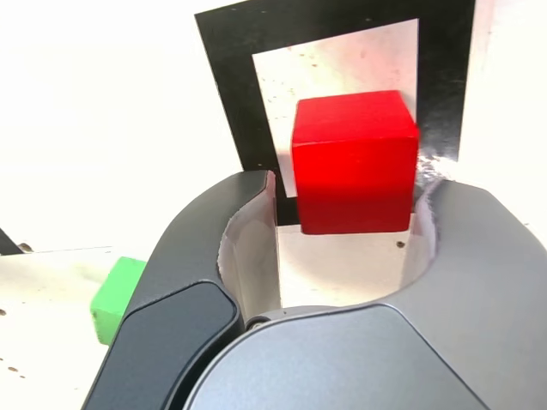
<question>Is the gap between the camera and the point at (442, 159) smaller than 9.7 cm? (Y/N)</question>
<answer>N</answer>
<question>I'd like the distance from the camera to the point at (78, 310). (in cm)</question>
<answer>Around 26.0 cm</answer>
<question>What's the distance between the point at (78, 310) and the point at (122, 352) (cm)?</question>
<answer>Around 24.0 cm</answer>
